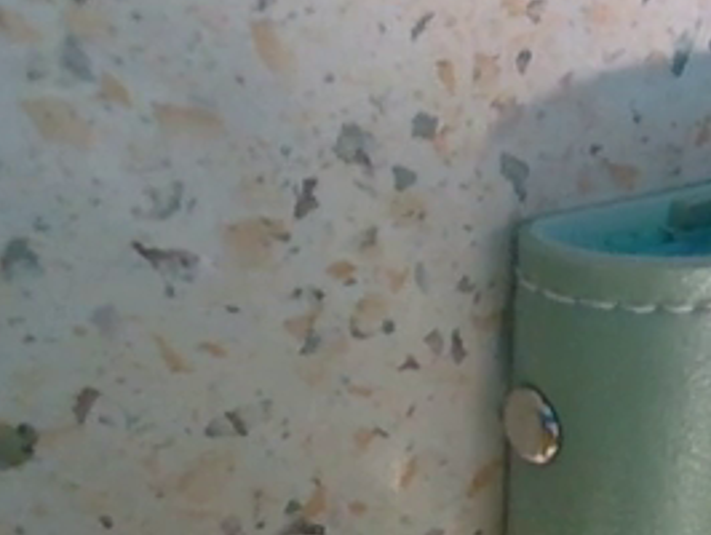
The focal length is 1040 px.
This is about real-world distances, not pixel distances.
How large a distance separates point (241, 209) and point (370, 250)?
11 mm

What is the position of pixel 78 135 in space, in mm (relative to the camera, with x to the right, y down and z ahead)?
(-16, -8, 66)

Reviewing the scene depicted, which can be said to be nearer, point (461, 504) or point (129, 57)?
point (129, 57)

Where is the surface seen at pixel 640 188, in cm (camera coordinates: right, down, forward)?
(2.5, -0.7, 9.2)

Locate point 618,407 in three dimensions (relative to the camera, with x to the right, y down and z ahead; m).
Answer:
(0.021, 0.011, 0.080)

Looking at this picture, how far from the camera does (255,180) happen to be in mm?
72

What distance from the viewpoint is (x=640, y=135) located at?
0.090 m

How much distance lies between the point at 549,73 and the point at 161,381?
0.124ft

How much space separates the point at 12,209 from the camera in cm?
6.5

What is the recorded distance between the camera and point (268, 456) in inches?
3.11

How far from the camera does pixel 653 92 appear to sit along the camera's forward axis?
8.9 cm

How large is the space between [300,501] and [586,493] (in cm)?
2.3

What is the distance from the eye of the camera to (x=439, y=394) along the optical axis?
8.6 cm

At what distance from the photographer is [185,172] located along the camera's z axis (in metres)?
0.070

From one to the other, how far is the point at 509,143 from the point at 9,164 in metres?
0.037

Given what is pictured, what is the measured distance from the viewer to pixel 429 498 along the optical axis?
0.292ft

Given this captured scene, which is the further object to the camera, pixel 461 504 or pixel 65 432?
pixel 461 504

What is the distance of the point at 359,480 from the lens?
84 millimetres

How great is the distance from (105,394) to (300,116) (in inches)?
0.89
